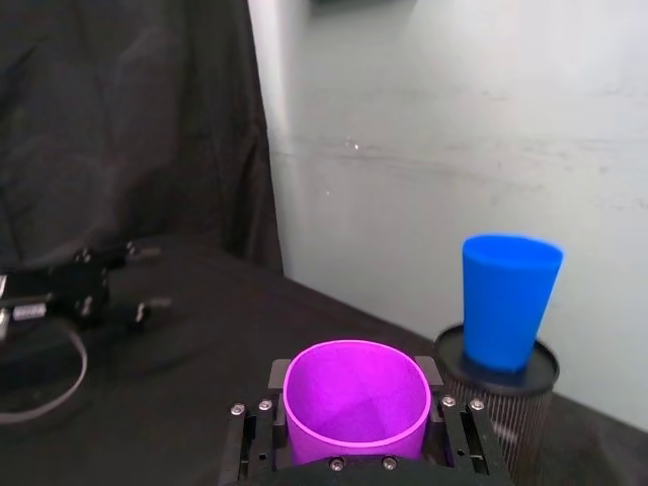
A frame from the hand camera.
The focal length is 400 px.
[request] Which is closer to the camera if you compare the spot at pixel (569, 387) and the purple cup at pixel (354, 406)?
[reply] purple cup at pixel (354, 406)
[request] Looking at this photo, what's the depth of the blue cup at pixel (506, 300) (millimetres)? Just the number.
[reply] 250
[request] Tell me if the spot at pixel (177, 225) is beyond 400 millimeters from the camera. Answer yes or no.
[reply] yes
[request] Depth-wise, the spot at pixel (349, 224) or the spot at pixel (39, 52): which comes first?
[reply] spot at pixel (39, 52)
[request] How far back from the lens is the spot at pixel (218, 155) (millimetres)? Just the number.
[reply] 891
[request] What is the distance between the camera and the spot at pixel (198, 176) (millimetres)? Just the number.
[reply] 869
[request] How long would a straight line from the purple cup at pixel (354, 406) to the spot at pixel (177, 225) be (millimetres)? Just the number.
[reply] 786
